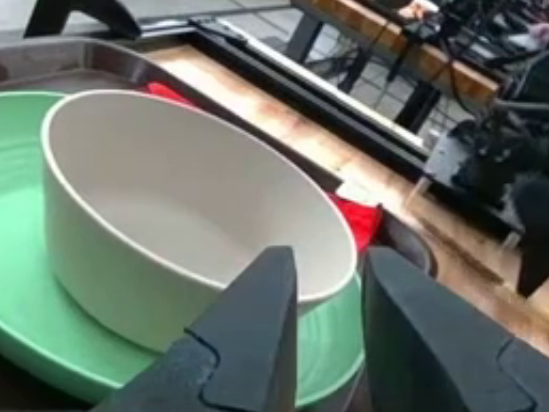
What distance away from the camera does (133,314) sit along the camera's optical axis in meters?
0.304

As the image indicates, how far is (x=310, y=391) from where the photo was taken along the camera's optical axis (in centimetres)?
31.2

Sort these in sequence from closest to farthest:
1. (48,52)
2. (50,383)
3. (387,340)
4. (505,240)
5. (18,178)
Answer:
(387,340), (50,383), (18,178), (48,52), (505,240)

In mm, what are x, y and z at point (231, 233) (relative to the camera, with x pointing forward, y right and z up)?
(421, -26, -16)

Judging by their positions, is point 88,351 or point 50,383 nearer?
point 50,383

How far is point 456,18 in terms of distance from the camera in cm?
184.8

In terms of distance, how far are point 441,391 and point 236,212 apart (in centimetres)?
35.1

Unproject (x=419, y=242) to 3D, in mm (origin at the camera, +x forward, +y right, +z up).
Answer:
(561, 117, -29)

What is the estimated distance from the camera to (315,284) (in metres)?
0.353

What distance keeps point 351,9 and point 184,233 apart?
155.2cm

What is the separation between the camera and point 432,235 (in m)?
0.657

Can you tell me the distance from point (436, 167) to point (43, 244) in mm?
507

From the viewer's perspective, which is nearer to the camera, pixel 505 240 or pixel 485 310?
pixel 485 310

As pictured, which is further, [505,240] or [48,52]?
[505,240]

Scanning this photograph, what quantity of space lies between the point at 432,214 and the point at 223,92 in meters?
0.247

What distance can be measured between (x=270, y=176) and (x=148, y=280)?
149 mm

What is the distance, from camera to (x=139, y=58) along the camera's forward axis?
0.615 meters

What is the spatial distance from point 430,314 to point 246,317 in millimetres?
21

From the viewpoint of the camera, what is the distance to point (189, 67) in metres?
0.737

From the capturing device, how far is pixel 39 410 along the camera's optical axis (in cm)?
28.2

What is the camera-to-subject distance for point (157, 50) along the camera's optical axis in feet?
2.397

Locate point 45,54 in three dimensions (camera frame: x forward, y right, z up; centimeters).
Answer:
(54.5, -18.2, 12.1)

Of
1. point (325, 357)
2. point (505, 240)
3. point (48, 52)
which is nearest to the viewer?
point (325, 357)
